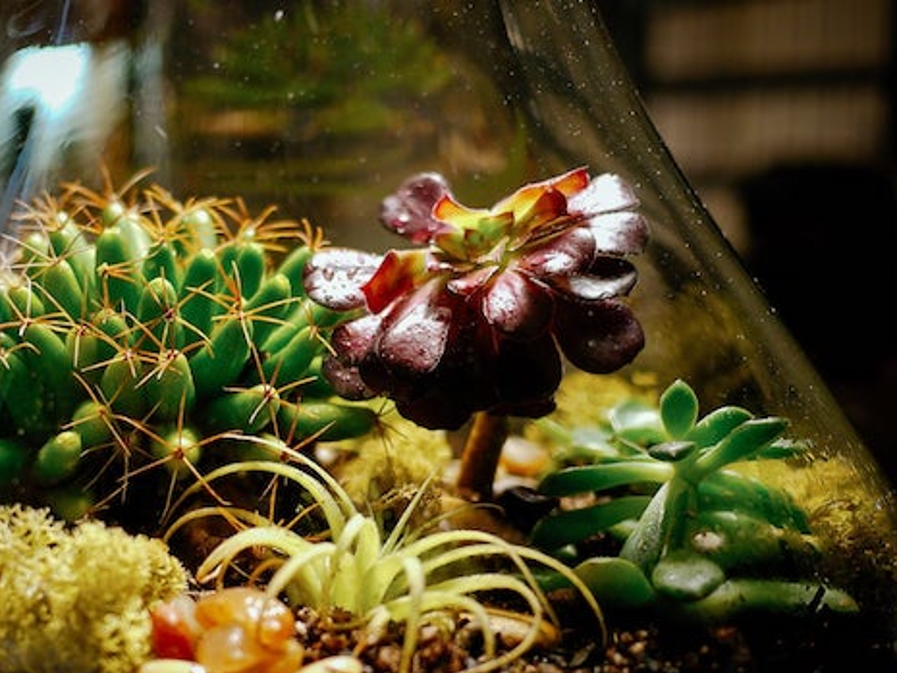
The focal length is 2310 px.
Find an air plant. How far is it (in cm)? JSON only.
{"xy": [382, 565], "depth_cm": 39.8}
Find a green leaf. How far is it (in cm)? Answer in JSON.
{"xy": [604, 477], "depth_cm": 42.4}
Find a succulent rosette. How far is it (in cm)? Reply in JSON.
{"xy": [487, 299], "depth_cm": 40.2}
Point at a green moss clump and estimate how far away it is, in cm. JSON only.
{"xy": [10, 602], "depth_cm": 38.2}
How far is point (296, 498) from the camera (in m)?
0.417
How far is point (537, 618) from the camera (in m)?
0.386
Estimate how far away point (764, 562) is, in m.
0.405
